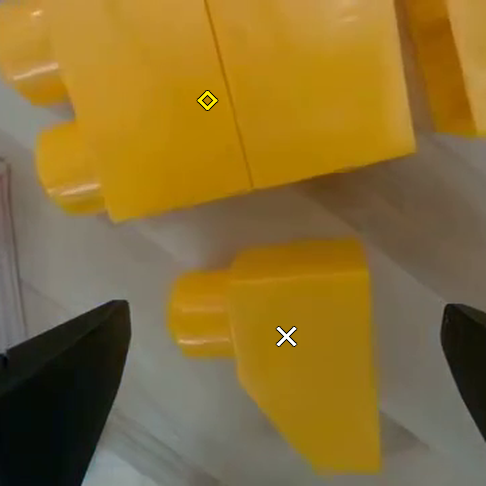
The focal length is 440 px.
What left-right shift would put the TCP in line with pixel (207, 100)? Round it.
Looks like 2cm left.
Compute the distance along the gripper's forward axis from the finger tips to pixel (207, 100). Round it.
About 1cm, forward only.
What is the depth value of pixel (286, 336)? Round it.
12cm.
